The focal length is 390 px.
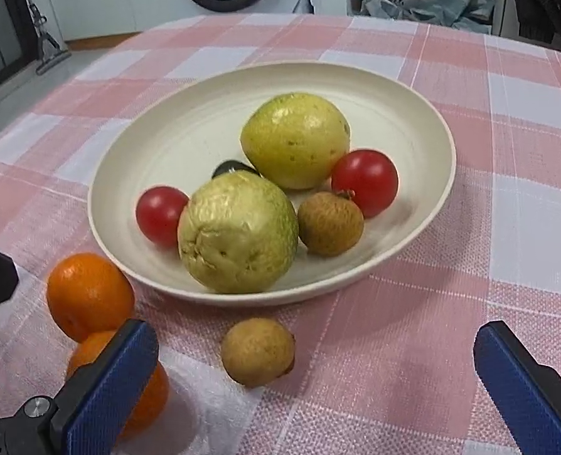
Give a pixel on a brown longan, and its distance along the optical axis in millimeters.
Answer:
[330, 223], 149 millimeters

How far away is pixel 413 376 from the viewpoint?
0.126 metres

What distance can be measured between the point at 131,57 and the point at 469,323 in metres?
0.438

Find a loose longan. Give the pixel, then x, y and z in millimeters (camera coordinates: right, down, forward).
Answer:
(258, 351), at (-8, 40, 120)

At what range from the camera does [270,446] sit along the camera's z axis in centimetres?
11.7

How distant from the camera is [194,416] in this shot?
127 millimetres

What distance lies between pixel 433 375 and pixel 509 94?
0.235m

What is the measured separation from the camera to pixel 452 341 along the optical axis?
132 mm

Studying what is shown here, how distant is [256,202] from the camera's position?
0.132 meters

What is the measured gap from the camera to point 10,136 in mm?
321

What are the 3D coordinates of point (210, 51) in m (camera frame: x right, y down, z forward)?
(-0.076, -0.183, 0.367)

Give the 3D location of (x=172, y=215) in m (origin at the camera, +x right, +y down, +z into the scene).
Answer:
(-0.048, -0.005, 0.164)

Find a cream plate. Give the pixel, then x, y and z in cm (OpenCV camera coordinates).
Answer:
[186,137], at (-6.2, -5.8, 24.2)

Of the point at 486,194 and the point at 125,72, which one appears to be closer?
the point at 486,194

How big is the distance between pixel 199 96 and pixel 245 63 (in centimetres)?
10.1

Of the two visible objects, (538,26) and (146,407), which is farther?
(538,26)

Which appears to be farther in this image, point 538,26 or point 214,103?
point 538,26

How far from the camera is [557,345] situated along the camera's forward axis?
0.393 feet

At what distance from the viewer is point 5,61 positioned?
5.599 ft

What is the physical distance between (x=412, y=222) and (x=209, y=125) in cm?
15.1
